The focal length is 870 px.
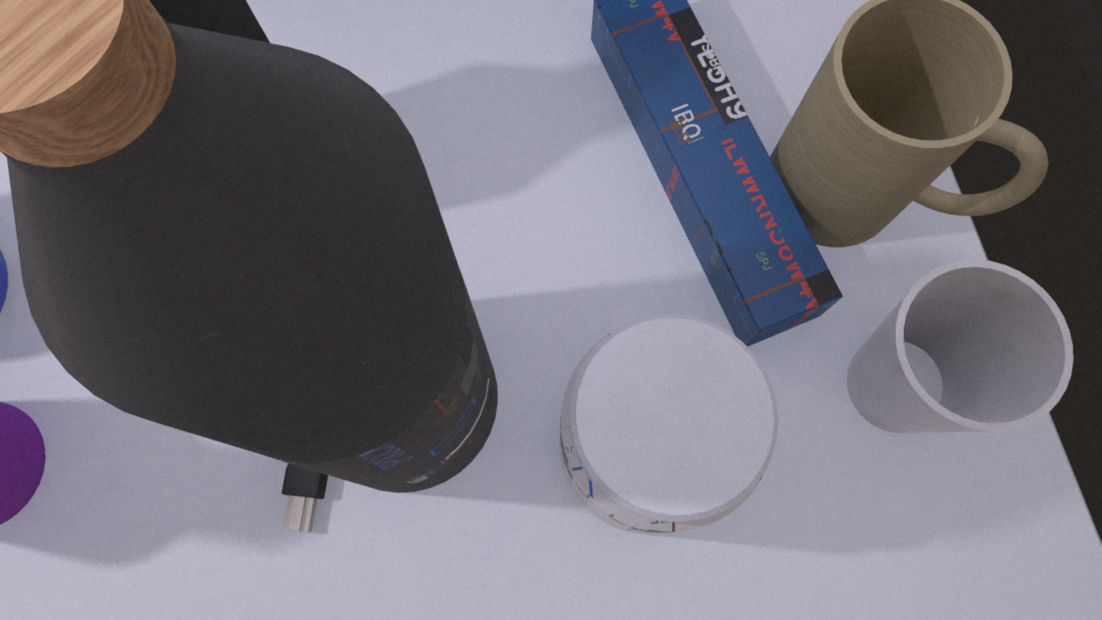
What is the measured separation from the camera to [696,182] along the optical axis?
401mm

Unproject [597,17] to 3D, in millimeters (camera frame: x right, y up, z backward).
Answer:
(23, 145, -432)

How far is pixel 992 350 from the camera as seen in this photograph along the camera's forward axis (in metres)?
0.371

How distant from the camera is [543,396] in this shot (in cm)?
41.2

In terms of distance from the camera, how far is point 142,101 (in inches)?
4.76

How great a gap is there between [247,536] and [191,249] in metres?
0.288

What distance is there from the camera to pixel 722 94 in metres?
0.412

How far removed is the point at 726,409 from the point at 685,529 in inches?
1.81

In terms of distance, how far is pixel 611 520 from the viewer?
349 millimetres

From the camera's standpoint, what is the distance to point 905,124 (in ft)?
1.351

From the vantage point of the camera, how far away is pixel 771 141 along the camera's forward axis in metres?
0.446

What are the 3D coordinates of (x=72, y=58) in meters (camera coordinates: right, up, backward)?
(-0.060, 0.032, -0.110)

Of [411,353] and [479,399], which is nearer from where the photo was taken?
[411,353]

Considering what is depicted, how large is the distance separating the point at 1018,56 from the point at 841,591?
2.203ft

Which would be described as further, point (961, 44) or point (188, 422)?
point (961, 44)

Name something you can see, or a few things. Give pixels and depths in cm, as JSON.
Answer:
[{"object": "bottle", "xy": [238, 244], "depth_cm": 14.7}, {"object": "jar", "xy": [667, 425], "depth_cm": 29.9}]

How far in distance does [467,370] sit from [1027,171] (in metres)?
0.242

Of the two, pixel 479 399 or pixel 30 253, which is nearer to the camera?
pixel 30 253
